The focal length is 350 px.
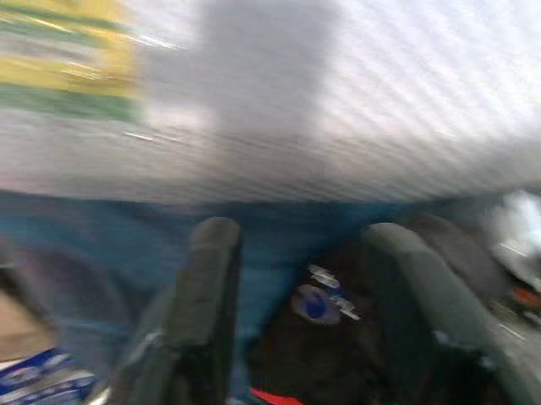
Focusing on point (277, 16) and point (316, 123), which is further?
point (316, 123)

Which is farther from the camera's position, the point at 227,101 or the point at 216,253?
the point at 227,101

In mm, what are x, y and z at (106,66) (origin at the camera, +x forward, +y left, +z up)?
(122, 60, 48)

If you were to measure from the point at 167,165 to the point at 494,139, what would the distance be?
0.167 m

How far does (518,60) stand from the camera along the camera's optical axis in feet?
0.485

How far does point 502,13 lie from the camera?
0.129 metres

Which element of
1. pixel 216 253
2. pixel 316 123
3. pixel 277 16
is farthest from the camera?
pixel 316 123

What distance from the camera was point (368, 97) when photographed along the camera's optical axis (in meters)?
0.151

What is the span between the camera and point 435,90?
153 millimetres

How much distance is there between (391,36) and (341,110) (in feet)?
0.116

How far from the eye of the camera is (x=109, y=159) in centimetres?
15.4

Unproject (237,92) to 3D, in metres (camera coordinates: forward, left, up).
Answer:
(0.142, 0.015, 0.045)

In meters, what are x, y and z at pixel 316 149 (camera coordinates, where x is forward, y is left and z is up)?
(0.163, -0.020, 0.024)

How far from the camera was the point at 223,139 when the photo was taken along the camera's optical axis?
155 millimetres

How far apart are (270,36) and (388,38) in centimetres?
4.5

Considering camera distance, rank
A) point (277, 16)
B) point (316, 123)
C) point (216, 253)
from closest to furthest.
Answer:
1. point (216, 253)
2. point (277, 16)
3. point (316, 123)

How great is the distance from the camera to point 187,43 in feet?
0.393

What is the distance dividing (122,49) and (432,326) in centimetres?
12.3

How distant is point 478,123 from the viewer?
6.72 inches

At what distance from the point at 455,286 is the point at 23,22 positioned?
13.9 centimetres

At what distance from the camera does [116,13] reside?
0.108m

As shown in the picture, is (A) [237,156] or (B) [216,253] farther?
(A) [237,156]

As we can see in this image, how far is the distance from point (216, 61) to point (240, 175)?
0.179 feet
